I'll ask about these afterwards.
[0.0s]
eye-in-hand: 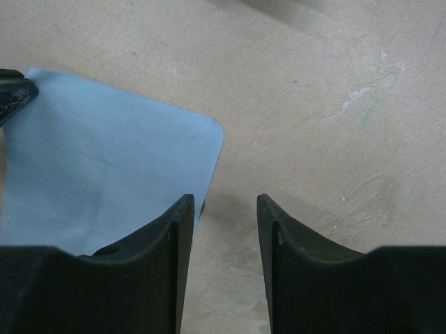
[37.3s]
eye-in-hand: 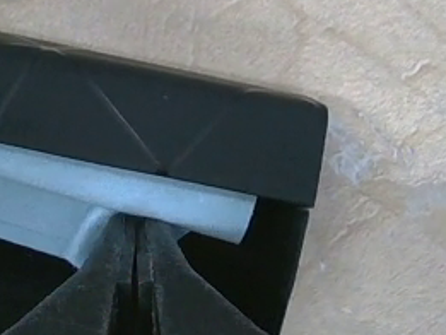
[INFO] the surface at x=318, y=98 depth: 0.151 metres
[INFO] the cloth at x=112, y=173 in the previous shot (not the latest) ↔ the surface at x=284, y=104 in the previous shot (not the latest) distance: 0.121 metres
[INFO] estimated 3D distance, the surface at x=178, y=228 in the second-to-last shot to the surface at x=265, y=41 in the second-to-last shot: 0.124 metres
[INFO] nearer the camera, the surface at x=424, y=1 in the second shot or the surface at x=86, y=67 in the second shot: the surface at x=86, y=67 in the second shot
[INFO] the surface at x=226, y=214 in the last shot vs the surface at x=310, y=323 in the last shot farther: the surface at x=310, y=323 in the last shot
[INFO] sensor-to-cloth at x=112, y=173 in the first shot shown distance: 0.183 metres
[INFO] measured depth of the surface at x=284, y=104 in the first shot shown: 0.168 metres
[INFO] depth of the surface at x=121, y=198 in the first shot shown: 0.186 metres
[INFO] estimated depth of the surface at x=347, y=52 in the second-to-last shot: 0.160 metres
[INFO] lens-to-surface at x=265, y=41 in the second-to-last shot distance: 0.162 metres
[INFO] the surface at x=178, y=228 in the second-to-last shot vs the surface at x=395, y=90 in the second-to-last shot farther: the surface at x=395, y=90 in the second-to-last shot
